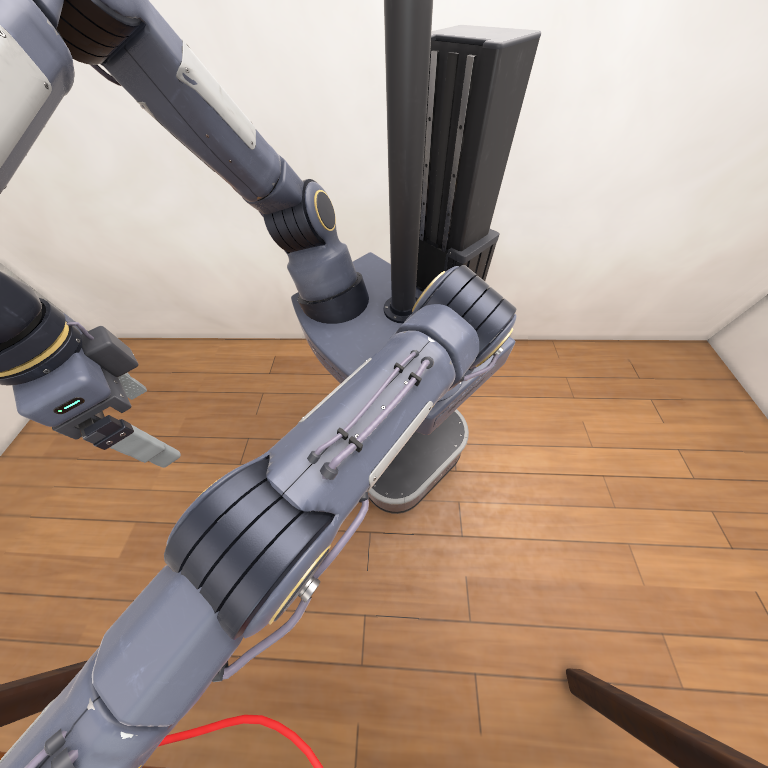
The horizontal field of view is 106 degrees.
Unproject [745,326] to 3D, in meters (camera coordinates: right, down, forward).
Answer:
(1.826, -0.290, 1.443)

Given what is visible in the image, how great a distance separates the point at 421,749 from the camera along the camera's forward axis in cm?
83.6

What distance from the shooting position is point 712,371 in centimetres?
150.9

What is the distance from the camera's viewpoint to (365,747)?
33.17 inches

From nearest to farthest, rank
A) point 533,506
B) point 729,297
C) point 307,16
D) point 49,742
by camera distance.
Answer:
point 49,742 → point 307,16 → point 533,506 → point 729,297

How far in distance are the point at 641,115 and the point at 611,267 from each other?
561 mm

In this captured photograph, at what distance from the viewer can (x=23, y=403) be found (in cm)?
20.8

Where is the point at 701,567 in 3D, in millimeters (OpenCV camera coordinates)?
(1163, 672, 1047)

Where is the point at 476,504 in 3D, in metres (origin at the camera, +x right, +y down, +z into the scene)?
(0.387, 0.505, 1.197)

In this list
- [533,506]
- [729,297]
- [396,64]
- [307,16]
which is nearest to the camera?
[396,64]

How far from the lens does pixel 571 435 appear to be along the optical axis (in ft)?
4.417

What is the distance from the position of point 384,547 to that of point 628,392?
1424mm

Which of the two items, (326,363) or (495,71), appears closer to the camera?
(495,71)

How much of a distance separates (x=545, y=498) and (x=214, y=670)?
132.0 centimetres

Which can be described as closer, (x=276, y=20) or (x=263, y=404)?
(x=276, y=20)

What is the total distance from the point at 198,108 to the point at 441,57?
320 mm

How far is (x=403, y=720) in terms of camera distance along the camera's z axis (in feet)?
2.851

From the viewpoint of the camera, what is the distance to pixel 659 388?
1.466 m

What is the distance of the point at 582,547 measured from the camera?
1097mm

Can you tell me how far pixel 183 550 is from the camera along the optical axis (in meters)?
0.176

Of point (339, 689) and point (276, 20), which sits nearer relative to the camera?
point (276, 20)

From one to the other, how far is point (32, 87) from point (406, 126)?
0.344 metres

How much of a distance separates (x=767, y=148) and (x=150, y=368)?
9.150ft
